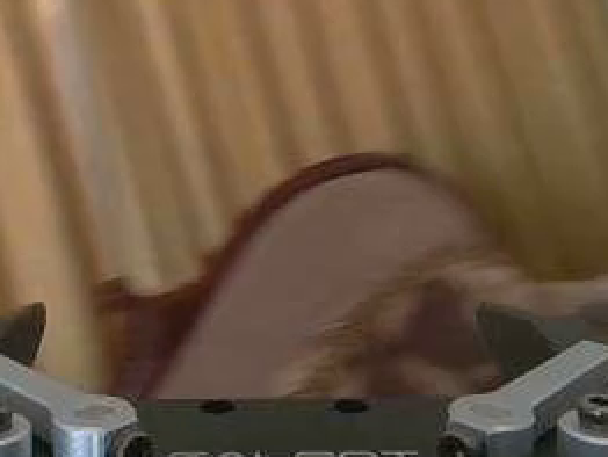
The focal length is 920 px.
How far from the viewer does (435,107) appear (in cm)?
207.2

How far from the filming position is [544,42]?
2176mm

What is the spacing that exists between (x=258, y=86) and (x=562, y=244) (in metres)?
0.809

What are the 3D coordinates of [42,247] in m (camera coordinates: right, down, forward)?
(-0.489, 0.034, 1.690)

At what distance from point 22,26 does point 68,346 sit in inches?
24.42

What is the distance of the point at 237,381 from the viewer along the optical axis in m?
1.405

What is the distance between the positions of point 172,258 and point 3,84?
1.547ft

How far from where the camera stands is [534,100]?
215.5 centimetres

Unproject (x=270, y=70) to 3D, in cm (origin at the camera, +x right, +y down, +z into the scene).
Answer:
(-7.2, -33.5, 191.4)

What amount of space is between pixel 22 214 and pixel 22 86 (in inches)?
9.64

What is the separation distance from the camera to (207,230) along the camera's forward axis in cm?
184.4

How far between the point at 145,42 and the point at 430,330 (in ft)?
2.734

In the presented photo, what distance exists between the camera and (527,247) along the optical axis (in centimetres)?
217.6

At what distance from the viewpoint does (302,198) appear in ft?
4.951

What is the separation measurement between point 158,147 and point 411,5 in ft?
2.270

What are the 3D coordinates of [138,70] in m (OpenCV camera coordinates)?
(-0.333, -0.316, 1.788)

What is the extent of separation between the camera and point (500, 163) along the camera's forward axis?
2.121m

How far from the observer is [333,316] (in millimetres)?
1428
